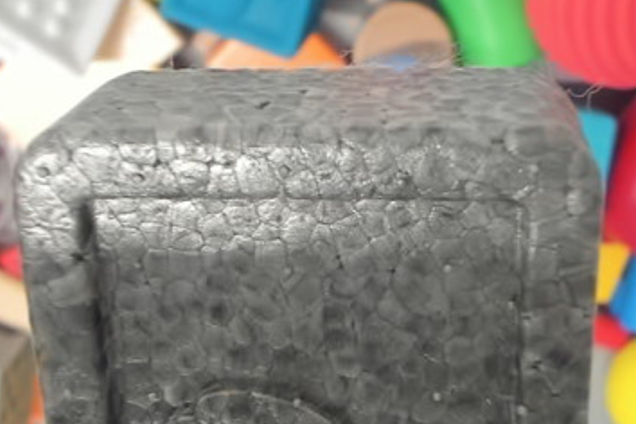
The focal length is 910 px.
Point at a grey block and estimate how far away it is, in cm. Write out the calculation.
Position in the image: (311, 282)
Opposite edges: (42, 362), (588, 362)
Apparent size = 588 - 42 = 546 px
Real size: about 5.1 cm
Distance = focal length * real size / apparent size = 910 * 5.1 / 546 = 8.5 cm
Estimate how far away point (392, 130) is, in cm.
7.9
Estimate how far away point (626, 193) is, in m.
0.386
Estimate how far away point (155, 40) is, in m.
0.406
